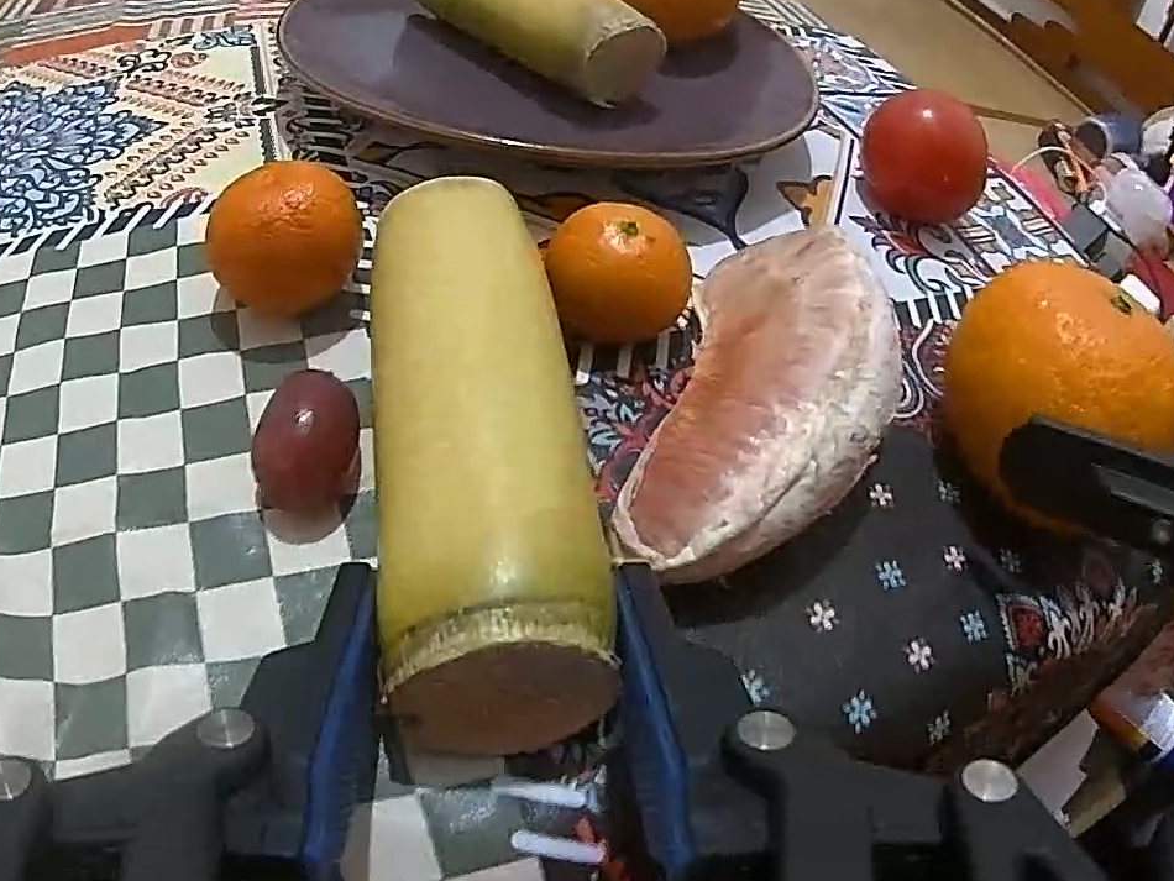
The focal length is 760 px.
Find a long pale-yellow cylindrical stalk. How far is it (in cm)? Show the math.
Pixel: (475, 451)
Edges: (373, 471), (589, 462)
Span in the image = √((589 − 373)² + (471 − 462)²) = 216 px
True span ≈ 3.4 cm
Depth = focal length × true span / span in the image = 760 × 3.4 / 216 = 12.0 cm
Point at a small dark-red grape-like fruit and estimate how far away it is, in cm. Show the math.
Pixel: (308, 439)
Edges: (303, 523), (308, 370)
Span in the image = √((308 − 303)² + (523 − 370)²) = 153 px
True span ≈ 2.9 cm
Depth = focal length × true span / span in the image = 760 × 2.9 / 153 = 14.4 cm
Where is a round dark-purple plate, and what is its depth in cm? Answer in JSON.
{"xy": [401, 74], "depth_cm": 24.3}
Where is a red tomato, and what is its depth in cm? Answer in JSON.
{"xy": [926, 155], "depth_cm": 21.4}
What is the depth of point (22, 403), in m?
0.15
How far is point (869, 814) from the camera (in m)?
0.06
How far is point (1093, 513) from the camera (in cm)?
11.2
